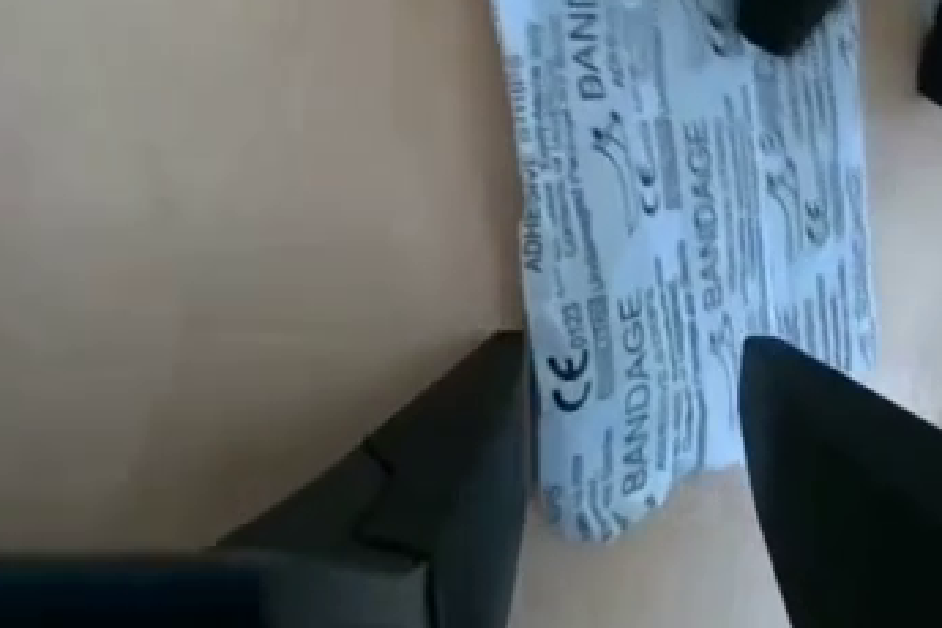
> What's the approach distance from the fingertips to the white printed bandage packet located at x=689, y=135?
0.025 m.
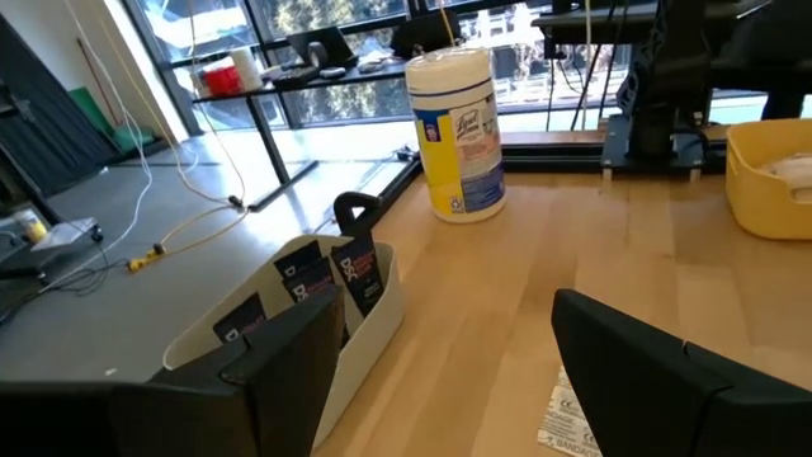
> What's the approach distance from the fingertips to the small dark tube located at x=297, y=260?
0.263 m.
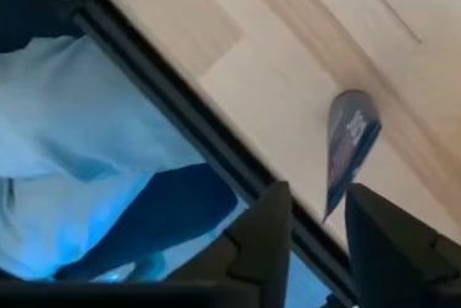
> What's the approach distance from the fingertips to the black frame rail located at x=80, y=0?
0.169 m.
